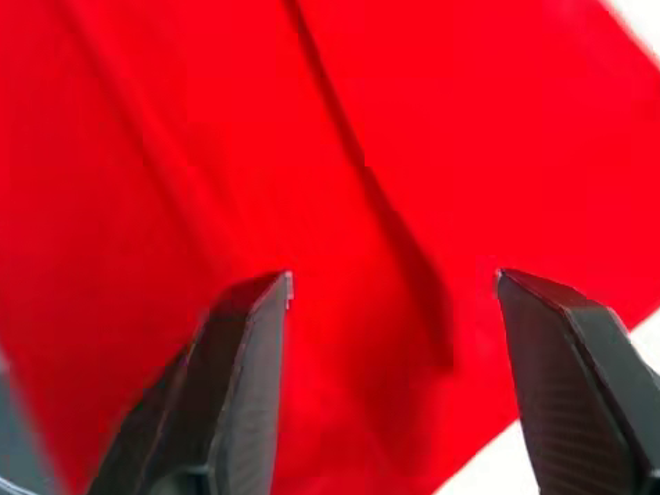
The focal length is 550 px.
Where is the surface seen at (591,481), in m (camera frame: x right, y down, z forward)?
(0.031, 0.028, 0.063)

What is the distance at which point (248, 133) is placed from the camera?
0.116m

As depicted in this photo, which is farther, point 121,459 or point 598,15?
point 598,15

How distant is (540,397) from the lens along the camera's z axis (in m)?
0.078

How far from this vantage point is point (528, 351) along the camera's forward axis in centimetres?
8.3

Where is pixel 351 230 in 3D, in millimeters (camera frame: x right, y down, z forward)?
(5, -3, 112)

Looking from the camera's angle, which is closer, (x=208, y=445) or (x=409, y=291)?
(x=208, y=445)

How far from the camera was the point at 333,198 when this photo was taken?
11.4 cm

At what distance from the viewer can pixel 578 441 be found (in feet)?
0.215

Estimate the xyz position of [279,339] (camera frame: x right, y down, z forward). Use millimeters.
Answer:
(-8, 15, 89)

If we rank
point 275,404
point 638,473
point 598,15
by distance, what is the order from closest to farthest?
1. point 638,473
2. point 275,404
3. point 598,15

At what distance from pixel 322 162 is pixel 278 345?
0.145 ft

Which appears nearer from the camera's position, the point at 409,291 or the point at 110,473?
the point at 110,473

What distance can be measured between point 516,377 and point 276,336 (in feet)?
0.134

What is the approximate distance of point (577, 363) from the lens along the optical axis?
6.5 cm

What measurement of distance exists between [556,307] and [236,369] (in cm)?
4.3

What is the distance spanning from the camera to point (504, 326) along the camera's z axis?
10.1cm

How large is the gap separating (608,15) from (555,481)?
11.9 cm

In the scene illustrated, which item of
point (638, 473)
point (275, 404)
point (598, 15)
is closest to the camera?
point (638, 473)

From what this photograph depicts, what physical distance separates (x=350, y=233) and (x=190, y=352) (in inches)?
1.92

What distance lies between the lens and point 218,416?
0.203 feet

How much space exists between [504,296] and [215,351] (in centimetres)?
5.1

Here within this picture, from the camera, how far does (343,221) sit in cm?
11.2
